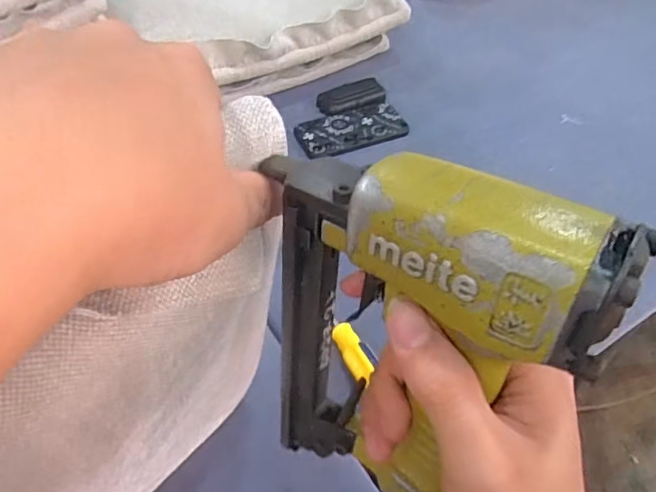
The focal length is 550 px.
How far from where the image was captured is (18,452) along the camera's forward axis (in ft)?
0.62

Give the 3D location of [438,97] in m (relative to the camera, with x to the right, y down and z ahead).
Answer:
(0.181, -0.245, 0.905)

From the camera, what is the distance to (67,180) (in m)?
0.12

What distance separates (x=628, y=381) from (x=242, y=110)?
1.55m

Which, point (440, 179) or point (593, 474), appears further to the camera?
point (593, 474)

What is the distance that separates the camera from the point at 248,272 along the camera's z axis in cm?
23.2

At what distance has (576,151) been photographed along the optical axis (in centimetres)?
83.9

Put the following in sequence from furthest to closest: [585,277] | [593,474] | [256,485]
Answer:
[593,474] → [256,485] → [585,277]

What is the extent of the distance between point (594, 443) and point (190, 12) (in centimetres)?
131.0

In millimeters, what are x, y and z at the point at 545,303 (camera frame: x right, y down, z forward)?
(64, 17, 162)

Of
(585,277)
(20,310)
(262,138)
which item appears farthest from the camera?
(262,138)

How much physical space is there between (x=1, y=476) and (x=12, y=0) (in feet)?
1.93

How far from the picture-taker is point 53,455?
0.686 ft

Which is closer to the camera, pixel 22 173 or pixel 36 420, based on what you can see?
pixel 22 173

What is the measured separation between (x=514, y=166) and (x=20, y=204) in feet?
2.62

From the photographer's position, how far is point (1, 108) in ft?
0.40

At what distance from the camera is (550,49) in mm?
1058

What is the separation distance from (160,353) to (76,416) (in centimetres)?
4.0

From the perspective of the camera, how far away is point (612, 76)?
1023 millimetres

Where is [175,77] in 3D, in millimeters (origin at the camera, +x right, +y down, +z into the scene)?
(-48, -53, 169)

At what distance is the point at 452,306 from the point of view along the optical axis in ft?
0.60

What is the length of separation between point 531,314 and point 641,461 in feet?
4.72

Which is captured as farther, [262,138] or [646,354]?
[646,354]
